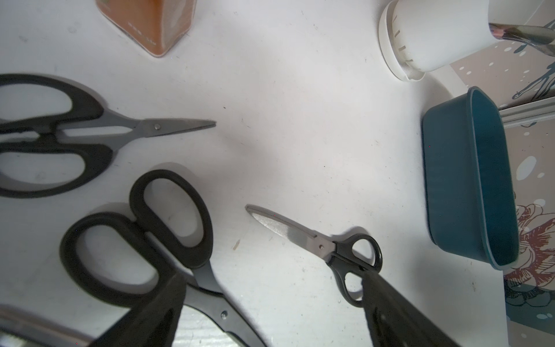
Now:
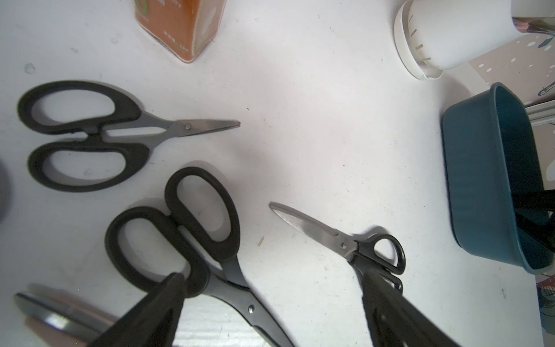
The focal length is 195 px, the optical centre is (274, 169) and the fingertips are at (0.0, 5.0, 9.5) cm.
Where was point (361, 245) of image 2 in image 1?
[339, 246]
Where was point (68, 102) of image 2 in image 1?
[15, 98]
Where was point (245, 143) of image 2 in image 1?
[221, 143]
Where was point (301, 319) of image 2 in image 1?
[277, 321]
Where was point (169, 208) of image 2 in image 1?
[134, 214]
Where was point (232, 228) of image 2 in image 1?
[205, 232]
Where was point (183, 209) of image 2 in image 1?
[151, 214]
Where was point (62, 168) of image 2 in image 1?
[10, 172]
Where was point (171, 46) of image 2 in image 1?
[138, 39]
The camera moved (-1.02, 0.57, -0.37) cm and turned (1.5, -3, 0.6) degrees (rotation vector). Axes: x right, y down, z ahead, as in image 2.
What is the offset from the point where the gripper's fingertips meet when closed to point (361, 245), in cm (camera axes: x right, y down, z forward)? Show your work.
In image 1: (339, 246)
Lens distortion: small
Corrected for the turn = (339, 246) rotated by (-1.5, 3, -0.6) degrees = (352, 253)
Parallax in x = 352 - 361 = -9 px, too small to triangulate
Depth by eye: about 19.2 cm
Right of the camera: about 8.6 cm
Down from the camera: about 7.0 cm
From the fingertips = (right, down, depth) - fingertips = (8.6, 7.0, 19.2) - (0.0, 5.0, 9.5) = (8.6, 2.0, 9.7) cm
Between the fingers? no
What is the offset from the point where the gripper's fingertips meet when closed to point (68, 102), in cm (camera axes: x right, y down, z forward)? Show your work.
In image 1: (15, 98)
Lens distortion: small
Corrected for the turn = (15, 98) rotated by (-1.5, 3, -0.6) degrees = (43, 110)
Parallax in x = 43 - 68 = -25 px
Pixels from centre = 43 - 274 = -231 px
Depth = (focal length * move right - pixels from centre * move ahead) / parallax = (195 * (-1.02) - (-231) * (-0.37)) / (-25) = (-198.9 - 85.47) / (-25) = -284.37 / (-25) = 11.4 cm
Right of the camera: about -12.1 cm
Down from the camera: about -3.7 cm
From the fingertips = (right, down, depth) - fingertips = (-12.1, -3.7, 11.4) - (0.0, 5.0, 9.5) = (-12.1, -8.7, 1.9) cm
Between the fingers? no
